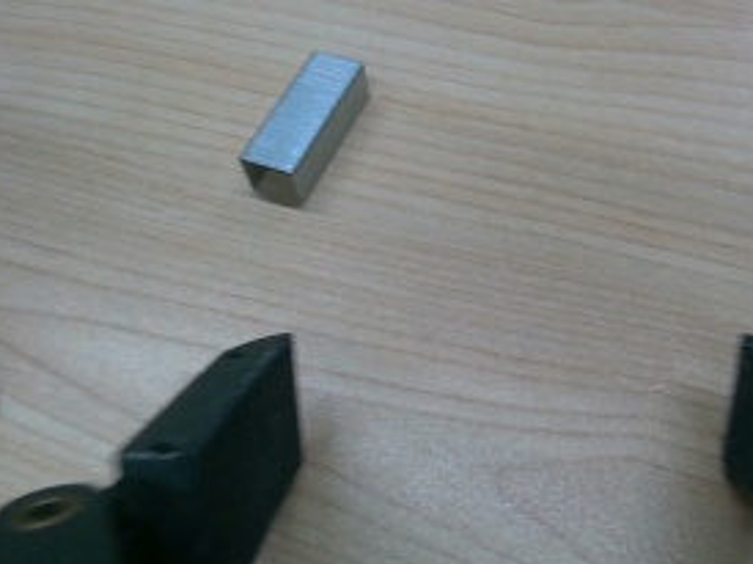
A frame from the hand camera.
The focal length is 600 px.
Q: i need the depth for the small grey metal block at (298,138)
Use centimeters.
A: 12.4 centimeters.
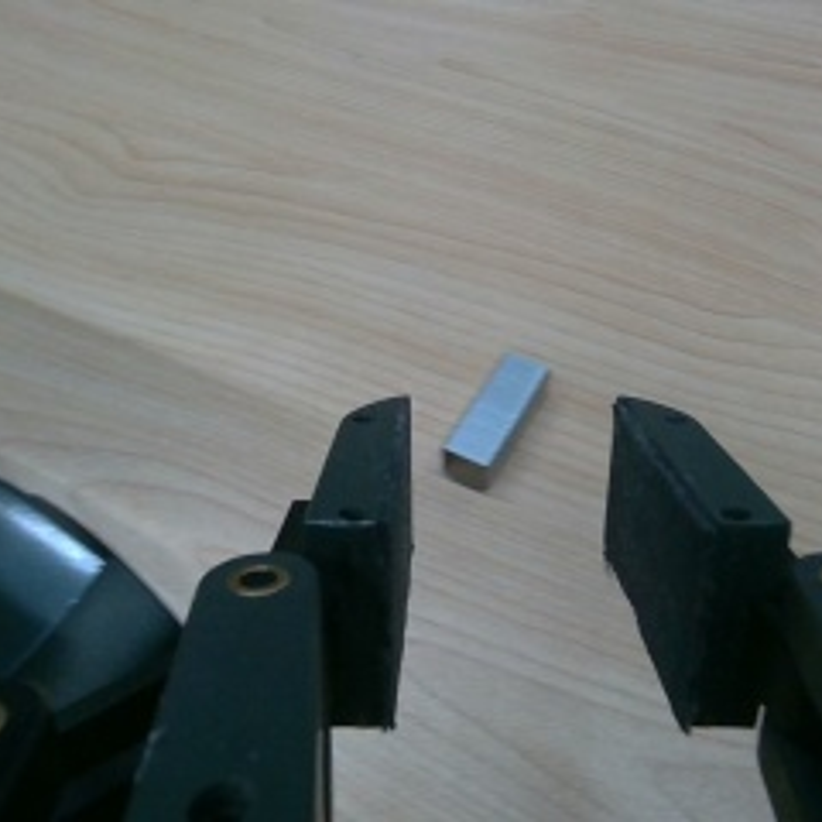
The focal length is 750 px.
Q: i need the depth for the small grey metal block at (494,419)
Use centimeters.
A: 18.1 centimeters.
